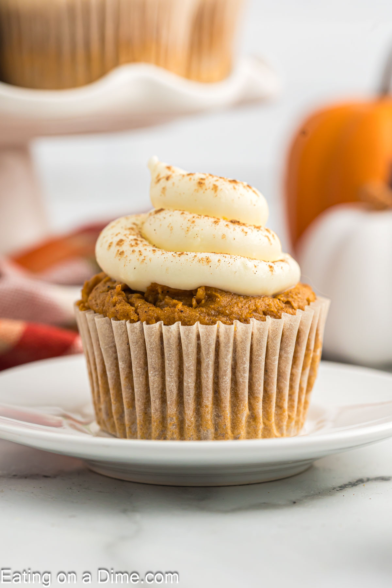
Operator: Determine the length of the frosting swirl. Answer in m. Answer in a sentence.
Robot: It comes to about 0.053 metres.
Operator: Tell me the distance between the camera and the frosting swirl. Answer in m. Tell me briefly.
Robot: 0.277 metres or so.
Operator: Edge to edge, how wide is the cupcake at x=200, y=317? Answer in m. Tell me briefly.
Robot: Around 0.066 metres across.
